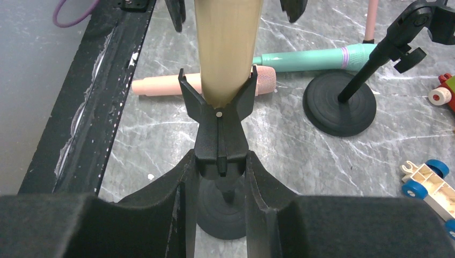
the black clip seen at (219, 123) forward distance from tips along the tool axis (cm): 0.8
